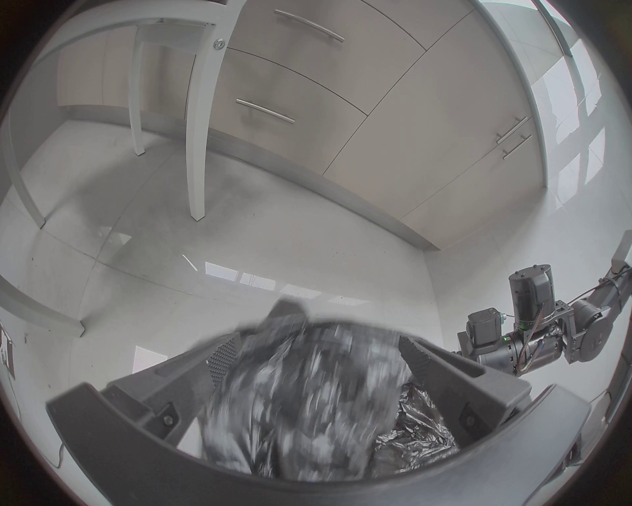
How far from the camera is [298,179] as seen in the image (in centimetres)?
58.7

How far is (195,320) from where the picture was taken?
0.274 m

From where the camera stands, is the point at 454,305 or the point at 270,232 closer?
the point at 270,232

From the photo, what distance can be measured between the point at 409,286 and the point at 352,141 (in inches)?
24.87

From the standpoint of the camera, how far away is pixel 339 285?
497mm

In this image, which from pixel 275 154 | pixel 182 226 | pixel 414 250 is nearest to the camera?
pixel 182 226

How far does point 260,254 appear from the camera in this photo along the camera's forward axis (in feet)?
1.349

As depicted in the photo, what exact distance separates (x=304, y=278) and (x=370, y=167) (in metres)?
0.383

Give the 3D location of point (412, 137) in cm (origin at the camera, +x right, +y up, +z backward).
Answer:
(26.5, 31.6, -37.4)

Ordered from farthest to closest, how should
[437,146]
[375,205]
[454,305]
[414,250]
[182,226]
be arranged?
[414,250]
[454,305]
[375,205]
[437,146]
[182,226]

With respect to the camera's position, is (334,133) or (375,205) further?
(375,205)

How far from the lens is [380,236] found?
0.744 meters

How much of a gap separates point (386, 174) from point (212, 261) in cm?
54.5

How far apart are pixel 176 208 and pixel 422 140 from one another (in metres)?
0.673

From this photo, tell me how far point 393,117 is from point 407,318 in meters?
0.672

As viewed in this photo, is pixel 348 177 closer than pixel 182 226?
No

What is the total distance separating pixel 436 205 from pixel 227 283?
2.459 ft

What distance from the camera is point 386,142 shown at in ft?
1.317

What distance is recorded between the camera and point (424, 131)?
1.161 ft

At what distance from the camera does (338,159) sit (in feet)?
1.510

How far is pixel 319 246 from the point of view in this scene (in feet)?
1.717

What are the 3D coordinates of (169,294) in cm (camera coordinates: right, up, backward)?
(-28.7, -8.2, -26.5)

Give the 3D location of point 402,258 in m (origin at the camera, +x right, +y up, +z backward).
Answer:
(0.415, -0.028, -0.769)
